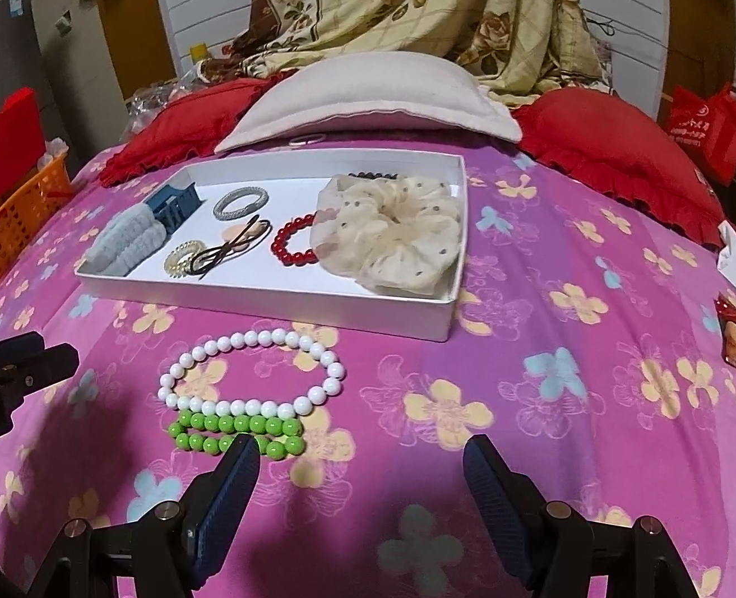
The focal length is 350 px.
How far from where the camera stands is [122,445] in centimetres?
15.7

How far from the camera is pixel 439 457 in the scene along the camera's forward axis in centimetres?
14.8

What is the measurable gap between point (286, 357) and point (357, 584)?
13.1 cm

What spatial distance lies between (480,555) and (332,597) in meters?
0.067

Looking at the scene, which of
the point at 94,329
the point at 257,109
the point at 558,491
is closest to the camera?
the point at 558,491

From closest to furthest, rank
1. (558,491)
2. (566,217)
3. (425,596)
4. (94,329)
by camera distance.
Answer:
(425,596) < (558,491) < (94,329) < (566,217)

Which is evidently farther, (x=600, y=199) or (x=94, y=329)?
(x=600, y=199)

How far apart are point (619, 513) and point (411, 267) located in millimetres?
182

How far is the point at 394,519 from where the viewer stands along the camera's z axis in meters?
0.128

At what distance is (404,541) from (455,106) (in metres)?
0.453

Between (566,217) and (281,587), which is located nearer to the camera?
(281,587)

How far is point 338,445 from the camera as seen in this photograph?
0.156m

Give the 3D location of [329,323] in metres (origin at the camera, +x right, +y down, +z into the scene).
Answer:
(-0.023, 0.014, 0.208)

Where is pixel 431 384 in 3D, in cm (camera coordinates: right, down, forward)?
(3.4, 4.5, 17.8)

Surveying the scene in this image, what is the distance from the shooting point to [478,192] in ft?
1.046

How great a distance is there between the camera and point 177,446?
157mm

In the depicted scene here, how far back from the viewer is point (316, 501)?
0.447 feet

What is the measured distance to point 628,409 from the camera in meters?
0.152

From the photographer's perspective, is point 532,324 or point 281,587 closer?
point 281,587

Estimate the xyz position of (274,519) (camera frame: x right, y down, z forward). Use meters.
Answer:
(-0.043, 0.099, 0.130)

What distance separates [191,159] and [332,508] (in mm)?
577

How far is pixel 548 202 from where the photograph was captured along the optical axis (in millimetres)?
296

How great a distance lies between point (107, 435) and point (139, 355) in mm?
65
